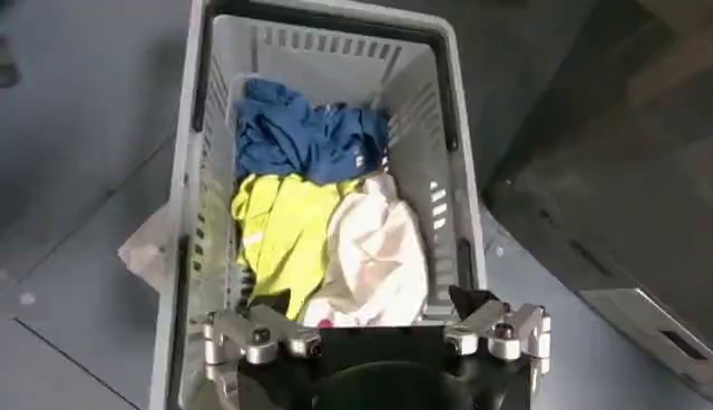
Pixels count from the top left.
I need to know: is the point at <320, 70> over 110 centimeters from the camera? Nope
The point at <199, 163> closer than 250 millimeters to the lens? Nope
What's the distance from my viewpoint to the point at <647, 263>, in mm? The point at <647, 263> sits about 510 millimeters away.
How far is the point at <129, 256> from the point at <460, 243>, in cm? Just about 46 centimeters.
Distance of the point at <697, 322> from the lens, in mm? I'd estimate 530 millimeters.
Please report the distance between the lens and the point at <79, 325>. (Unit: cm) Maybe 49 centimeters.
